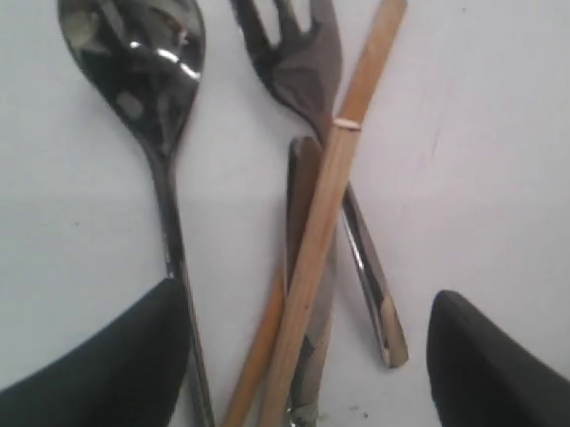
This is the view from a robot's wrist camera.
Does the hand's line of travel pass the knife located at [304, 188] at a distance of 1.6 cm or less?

No.

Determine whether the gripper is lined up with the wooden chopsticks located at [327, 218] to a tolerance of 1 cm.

No.

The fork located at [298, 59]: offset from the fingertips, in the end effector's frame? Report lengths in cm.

0.4 cm left, 6.5 cm up, 3.8 cm forward.

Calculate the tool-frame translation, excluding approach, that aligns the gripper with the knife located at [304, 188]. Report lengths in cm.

0.2 cm left, 3.1 cm up.

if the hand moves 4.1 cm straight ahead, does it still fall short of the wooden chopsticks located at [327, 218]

No.

